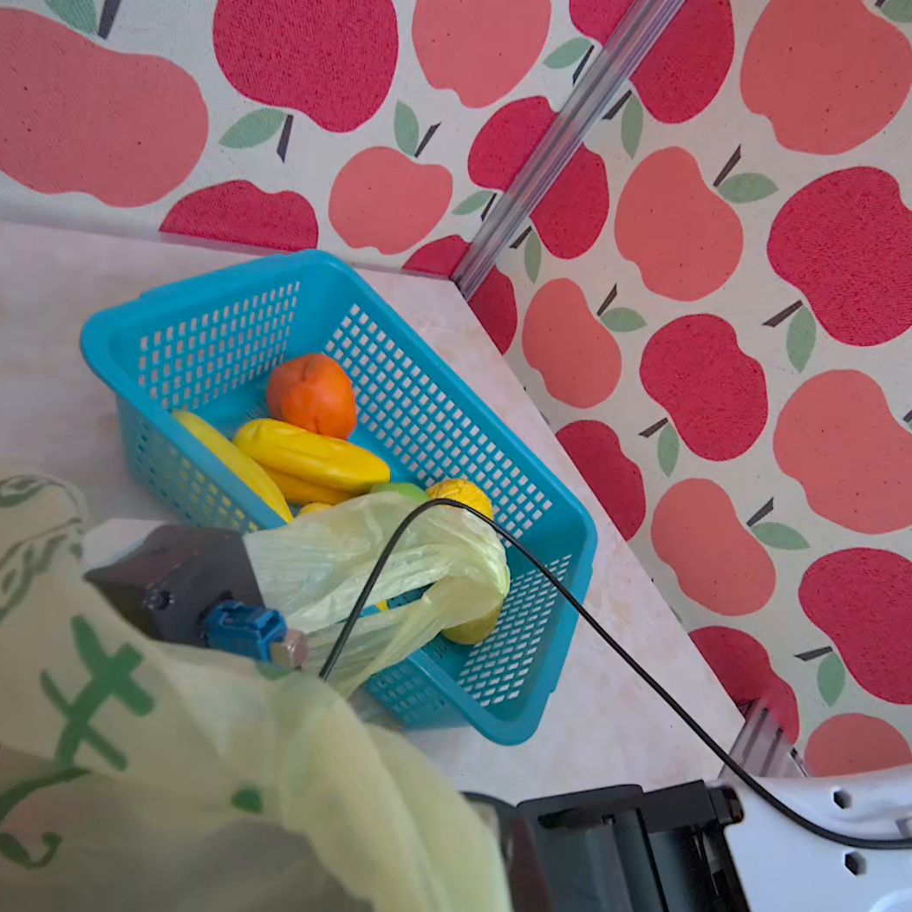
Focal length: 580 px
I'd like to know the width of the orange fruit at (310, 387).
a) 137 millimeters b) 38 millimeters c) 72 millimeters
c
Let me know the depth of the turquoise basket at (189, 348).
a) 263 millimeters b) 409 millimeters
b
